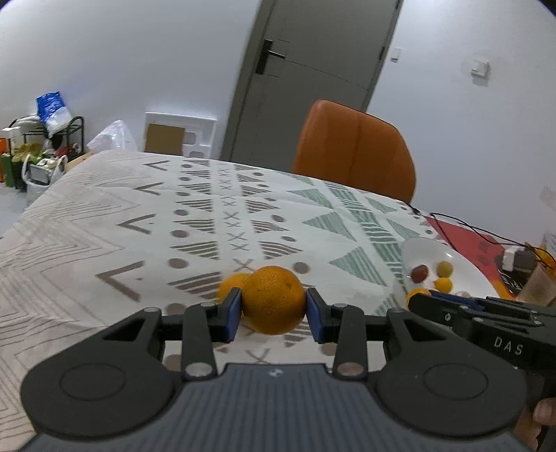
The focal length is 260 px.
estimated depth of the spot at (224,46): 1.24 m
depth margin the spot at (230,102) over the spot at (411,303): 1.28 m
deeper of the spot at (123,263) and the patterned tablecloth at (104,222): the patterned tablecloth at (104,222)
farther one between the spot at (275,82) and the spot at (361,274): the spot at (275,82)
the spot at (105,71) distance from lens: 1.13 m
